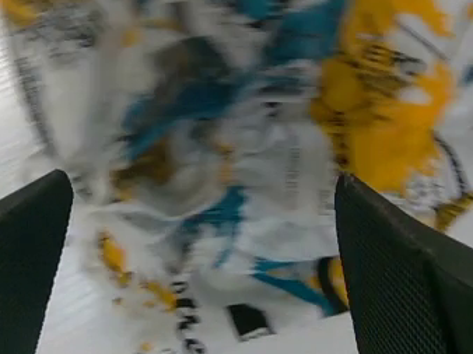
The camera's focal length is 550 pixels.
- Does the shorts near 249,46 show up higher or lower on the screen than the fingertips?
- The shorts near 249,46 is higher in the picture.
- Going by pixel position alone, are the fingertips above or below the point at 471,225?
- In the image, the fingertips are above the point at 471,225.
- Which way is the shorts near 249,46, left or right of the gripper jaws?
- From the hand's current position, the shorts near 249,46 is to the right.
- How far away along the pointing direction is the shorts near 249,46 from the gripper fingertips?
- Measured along the approach axis, the fingertips are short of the shorts near 249,46 by 103 mm.
